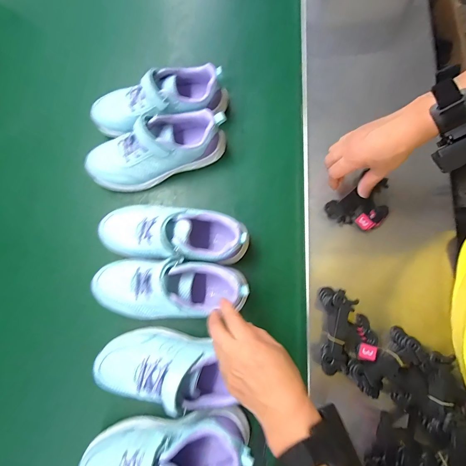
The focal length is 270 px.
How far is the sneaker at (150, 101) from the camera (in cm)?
47.5
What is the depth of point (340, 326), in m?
0.384
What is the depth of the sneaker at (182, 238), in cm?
42.7
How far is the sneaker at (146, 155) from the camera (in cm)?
45.5
